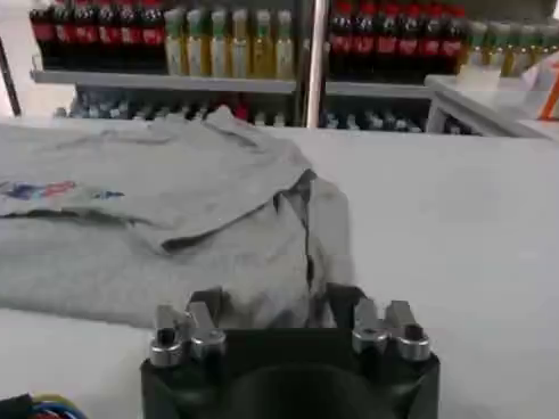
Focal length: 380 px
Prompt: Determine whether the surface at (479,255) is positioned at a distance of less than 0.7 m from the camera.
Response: yep

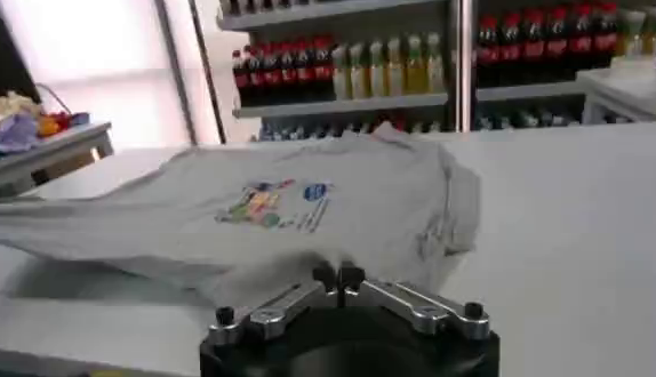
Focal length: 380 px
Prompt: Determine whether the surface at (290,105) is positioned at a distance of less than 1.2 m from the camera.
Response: nope

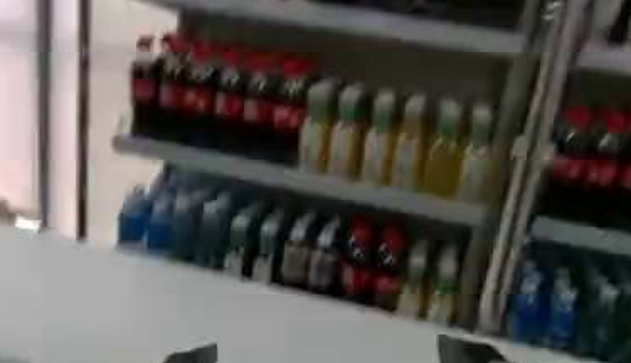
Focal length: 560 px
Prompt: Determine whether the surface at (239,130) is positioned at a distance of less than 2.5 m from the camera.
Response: yep

